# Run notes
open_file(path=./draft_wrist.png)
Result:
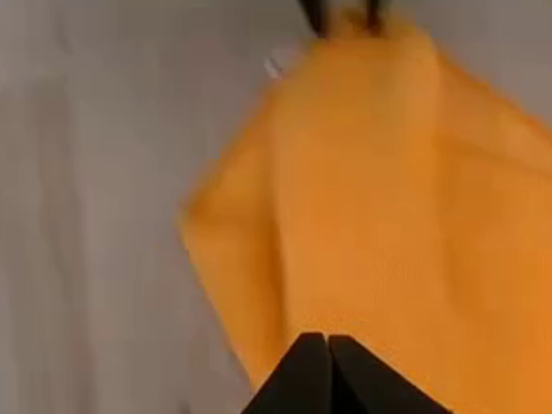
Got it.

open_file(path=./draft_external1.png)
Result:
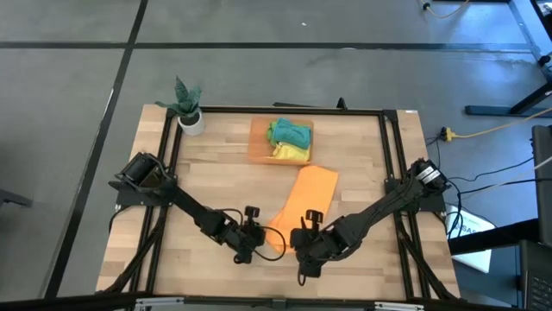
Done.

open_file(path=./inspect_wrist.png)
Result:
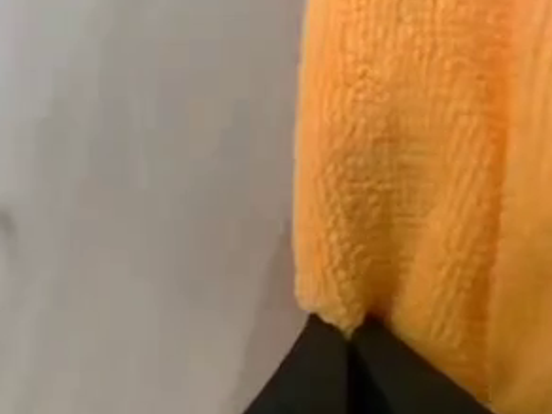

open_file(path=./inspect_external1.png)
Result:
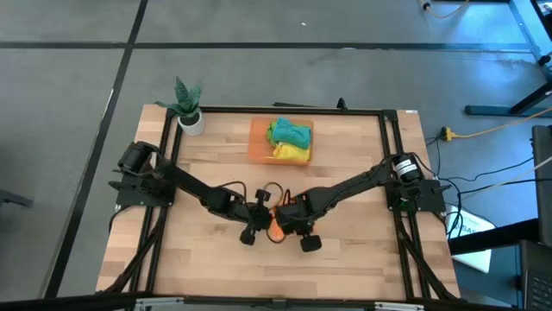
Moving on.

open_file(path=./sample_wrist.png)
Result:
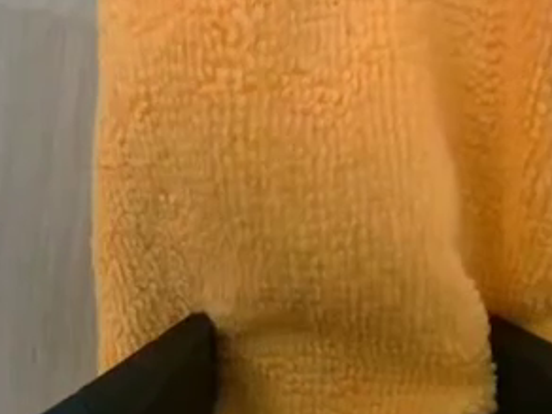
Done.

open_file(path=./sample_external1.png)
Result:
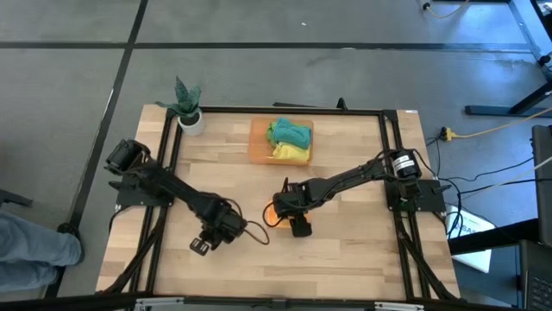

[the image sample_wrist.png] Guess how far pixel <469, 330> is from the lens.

3.6 inches

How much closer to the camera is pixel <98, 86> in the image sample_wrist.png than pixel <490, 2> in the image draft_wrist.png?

5.6 inches

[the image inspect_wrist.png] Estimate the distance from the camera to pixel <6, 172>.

5.2 inches

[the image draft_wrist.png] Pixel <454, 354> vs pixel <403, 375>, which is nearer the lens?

Pixel <403, 375>

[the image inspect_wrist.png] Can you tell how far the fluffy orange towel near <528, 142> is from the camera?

3.7 inches

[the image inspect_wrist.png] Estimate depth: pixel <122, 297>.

5.1 inches

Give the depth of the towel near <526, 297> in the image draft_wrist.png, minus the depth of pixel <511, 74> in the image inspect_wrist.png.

4.8 inches

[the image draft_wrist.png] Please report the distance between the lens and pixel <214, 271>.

8.3 inches

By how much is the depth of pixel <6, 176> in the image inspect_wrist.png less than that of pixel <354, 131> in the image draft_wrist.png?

3.3 inches

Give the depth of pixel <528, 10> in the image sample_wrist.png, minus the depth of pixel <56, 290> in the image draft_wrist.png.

-4.7 inches

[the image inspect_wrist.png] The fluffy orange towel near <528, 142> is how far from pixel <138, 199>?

2.9 inches

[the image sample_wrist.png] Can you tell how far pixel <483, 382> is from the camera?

3.6 inches

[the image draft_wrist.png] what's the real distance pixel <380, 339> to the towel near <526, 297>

2.3 inches

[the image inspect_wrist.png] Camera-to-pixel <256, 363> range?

5.0 inches

